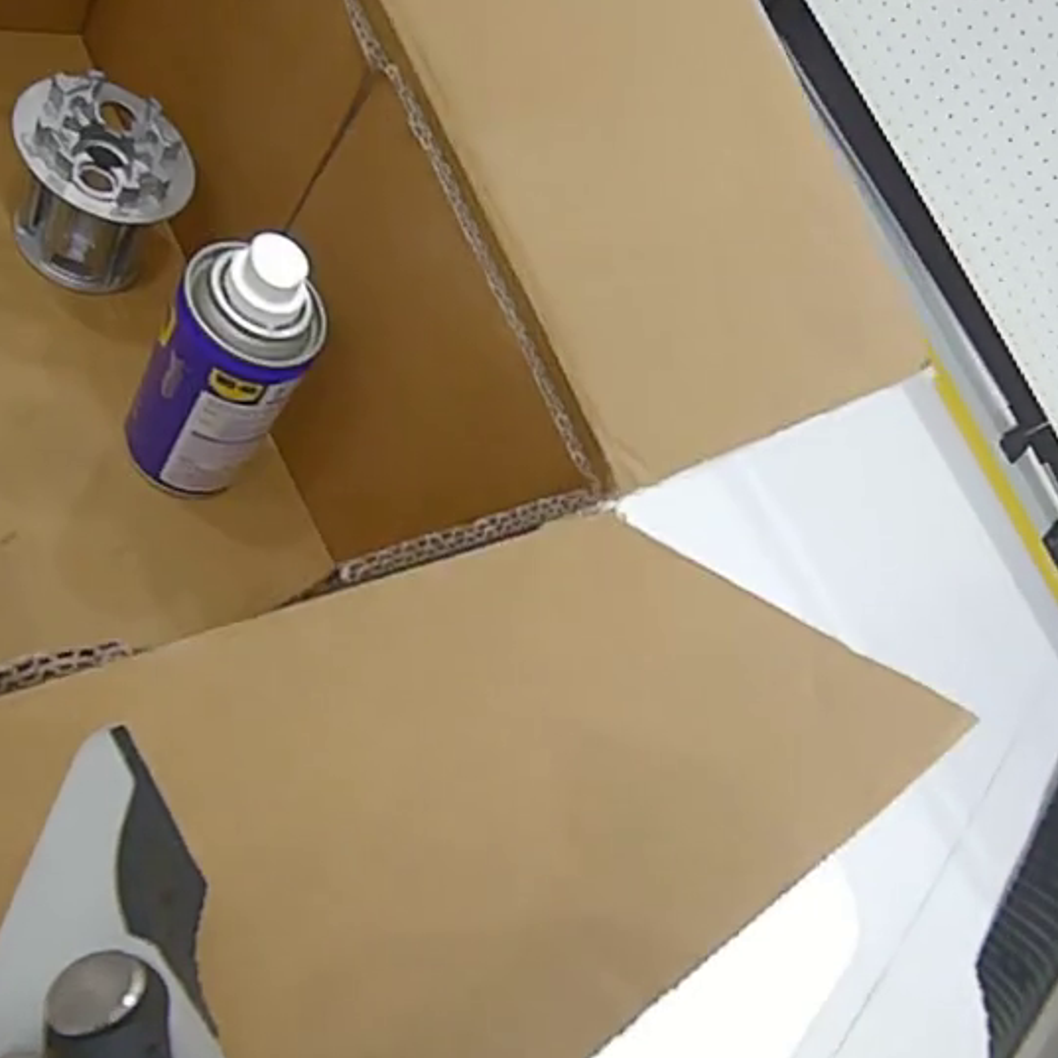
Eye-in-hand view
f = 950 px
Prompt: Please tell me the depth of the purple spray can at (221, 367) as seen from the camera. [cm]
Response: It's 29.1cm away.

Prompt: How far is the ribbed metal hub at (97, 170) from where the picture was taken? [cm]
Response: It's 31.7cm away.

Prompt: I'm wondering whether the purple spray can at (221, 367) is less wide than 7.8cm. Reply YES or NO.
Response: YES

